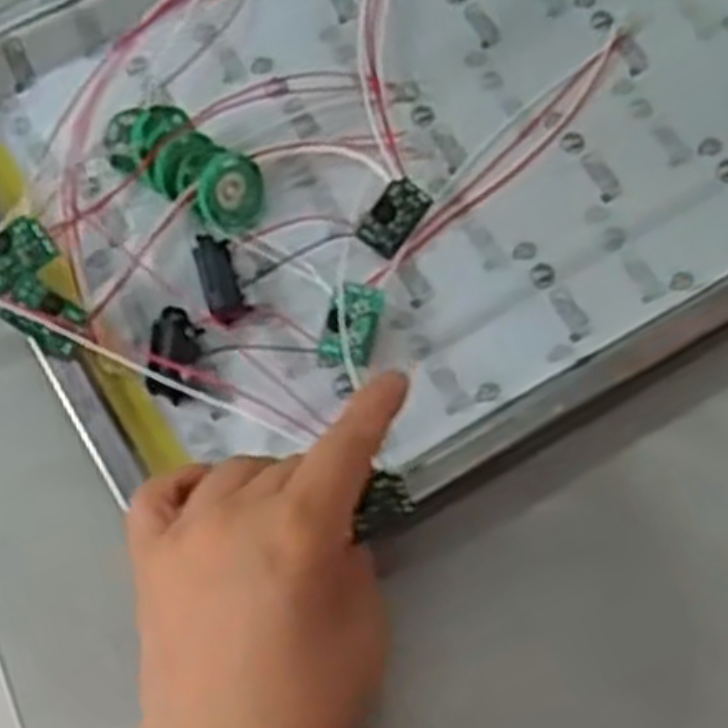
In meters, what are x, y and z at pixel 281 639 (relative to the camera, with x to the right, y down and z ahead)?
(-0.023, 0.076, 0.347)

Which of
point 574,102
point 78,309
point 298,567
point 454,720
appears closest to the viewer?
point 298,567

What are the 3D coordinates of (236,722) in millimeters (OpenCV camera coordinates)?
(-34, 96, 336)

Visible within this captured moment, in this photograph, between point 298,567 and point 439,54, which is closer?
point 298,567

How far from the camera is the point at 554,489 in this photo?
430mm

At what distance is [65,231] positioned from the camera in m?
0.464

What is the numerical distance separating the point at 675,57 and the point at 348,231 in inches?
5.91

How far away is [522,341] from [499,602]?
101 millimetres

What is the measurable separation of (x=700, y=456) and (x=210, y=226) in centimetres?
19.6

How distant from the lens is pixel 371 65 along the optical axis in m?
0.505

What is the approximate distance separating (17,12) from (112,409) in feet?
0.589

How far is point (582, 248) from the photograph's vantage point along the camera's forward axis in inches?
18.91

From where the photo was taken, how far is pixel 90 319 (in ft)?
1.487

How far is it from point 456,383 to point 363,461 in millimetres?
85

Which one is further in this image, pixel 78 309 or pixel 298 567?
pixel 78 309

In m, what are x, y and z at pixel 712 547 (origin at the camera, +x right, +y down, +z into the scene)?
(0.118, 0.063, 0.432)

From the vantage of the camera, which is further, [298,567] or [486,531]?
[486,531]

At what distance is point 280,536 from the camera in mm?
355

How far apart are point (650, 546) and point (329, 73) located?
0.748 ft

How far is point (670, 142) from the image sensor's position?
0.500m

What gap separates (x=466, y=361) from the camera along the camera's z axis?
18.31 inches

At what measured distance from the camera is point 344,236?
1.590 feet

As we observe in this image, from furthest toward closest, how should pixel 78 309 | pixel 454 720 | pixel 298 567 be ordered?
pixel 78 309
pixel 454 720
pixel 298 567
